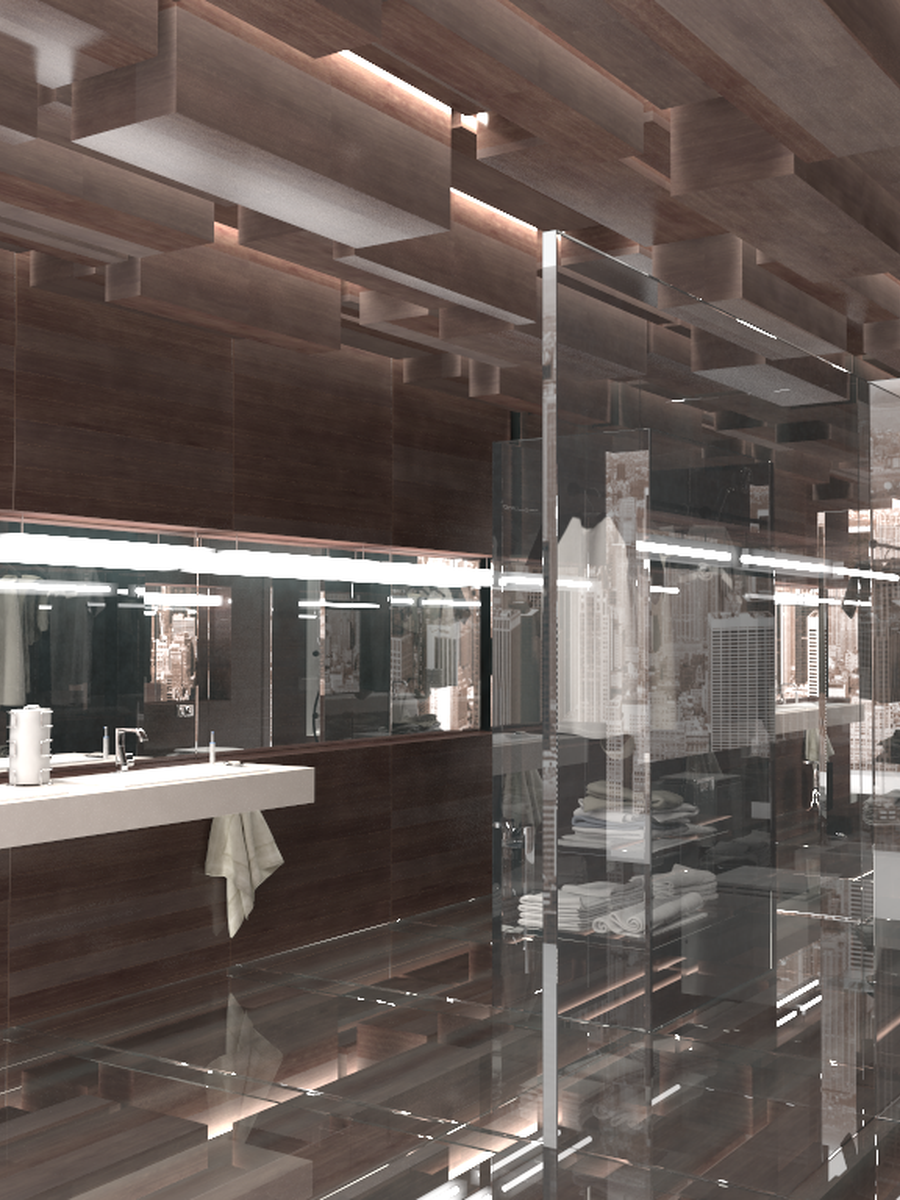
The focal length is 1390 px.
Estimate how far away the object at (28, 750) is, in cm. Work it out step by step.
Endpoints: (30, 704), (30, 785)
Physical size ≈ 26.9 cm
Size in the image = 785 - 704 = 81 px
Distance from the camera = focal length * physical size / size in the image = 1390 * 26.9 / 81 = 461.6 cm
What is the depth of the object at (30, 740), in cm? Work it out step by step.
Endpoints: (30, 704), (28, 785)
Physical size ≈ 27.1 cm
Size in the image = sqrt((30 - 28)^2 + (785 - 704)^2) = 81 px
Distance from the camera = focal length * physical size / size in the image = 1390 * 27.1 / 81 = 465.0 cm
